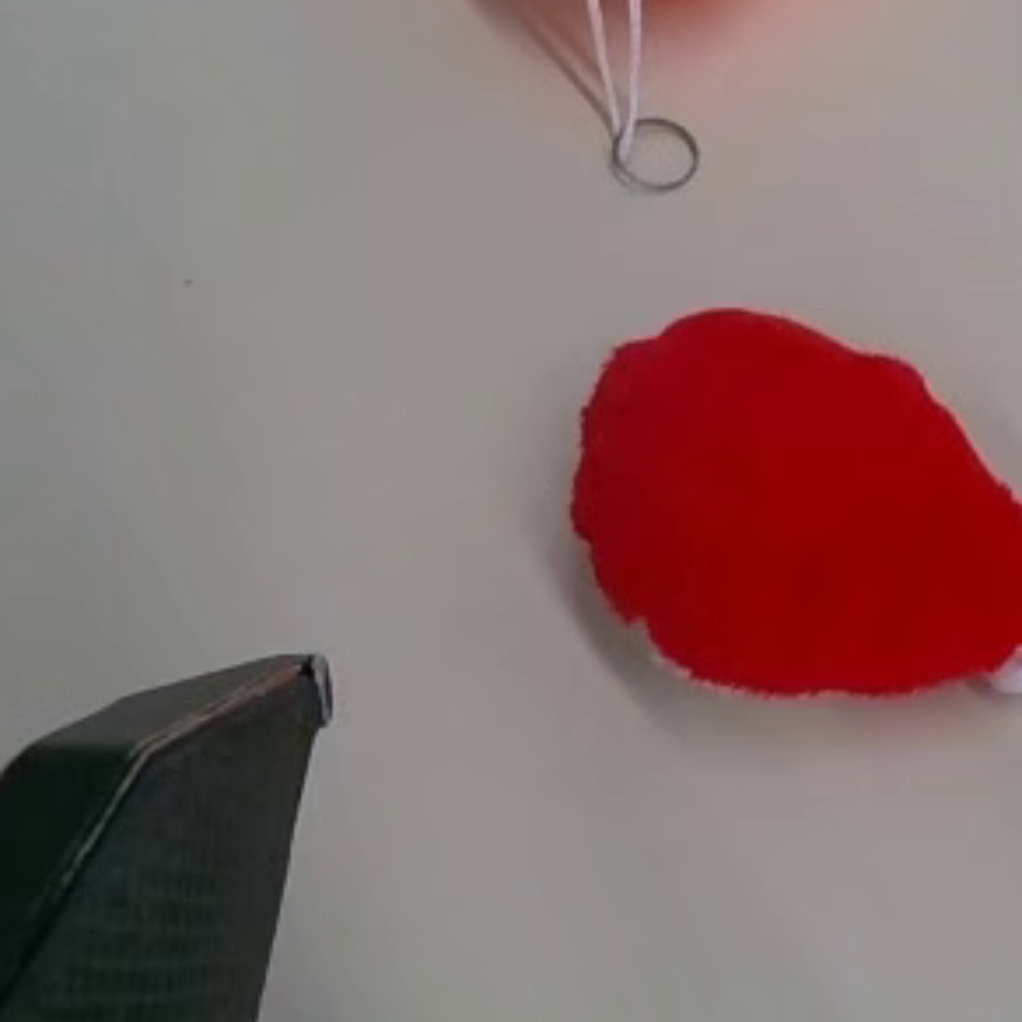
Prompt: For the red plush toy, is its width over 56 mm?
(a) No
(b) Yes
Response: (b)

